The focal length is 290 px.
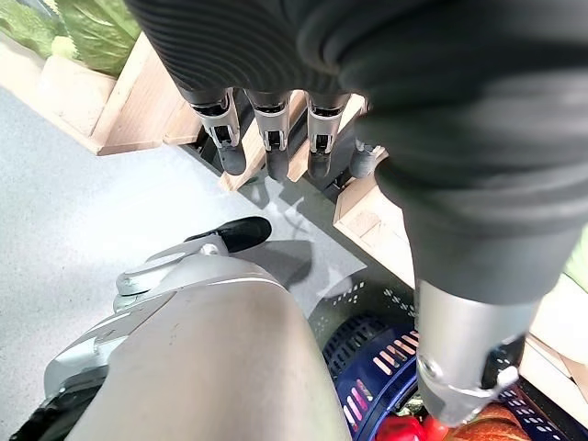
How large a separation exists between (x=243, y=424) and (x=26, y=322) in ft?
2.52

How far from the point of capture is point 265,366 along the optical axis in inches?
4.35

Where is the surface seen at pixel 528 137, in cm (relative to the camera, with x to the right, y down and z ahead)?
(3.7, -1.6, 4.7)

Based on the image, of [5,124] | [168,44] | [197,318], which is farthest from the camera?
[5,124]

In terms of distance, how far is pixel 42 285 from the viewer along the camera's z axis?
23.70 inches

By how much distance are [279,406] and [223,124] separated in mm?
119

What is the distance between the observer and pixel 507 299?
0.07 meters

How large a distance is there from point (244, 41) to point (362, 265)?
69.3cm

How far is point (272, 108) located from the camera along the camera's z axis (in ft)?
0.47

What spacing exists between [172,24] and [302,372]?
119mm

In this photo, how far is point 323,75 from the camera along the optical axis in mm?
77

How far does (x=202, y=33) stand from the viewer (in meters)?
0.07

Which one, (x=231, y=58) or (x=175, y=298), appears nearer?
(x=231, y=58)

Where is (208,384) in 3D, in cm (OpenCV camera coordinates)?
(-3.1, 4.9, 9.6)

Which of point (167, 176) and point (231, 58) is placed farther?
point (167, 176)

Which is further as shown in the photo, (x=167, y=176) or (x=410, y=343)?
(x=167, y=176)

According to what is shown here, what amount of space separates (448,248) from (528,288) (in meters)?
0.02

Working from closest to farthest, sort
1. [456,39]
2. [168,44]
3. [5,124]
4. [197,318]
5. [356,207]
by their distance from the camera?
[456,39]
[168,44]
[197,318]
[356,207]
[5,124]

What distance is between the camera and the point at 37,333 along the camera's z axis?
0.60 meters

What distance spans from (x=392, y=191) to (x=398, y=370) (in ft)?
1.31

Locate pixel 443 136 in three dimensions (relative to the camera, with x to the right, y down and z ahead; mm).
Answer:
(26, -18, 52)

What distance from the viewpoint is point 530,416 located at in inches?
20.88

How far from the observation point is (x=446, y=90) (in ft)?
0.16
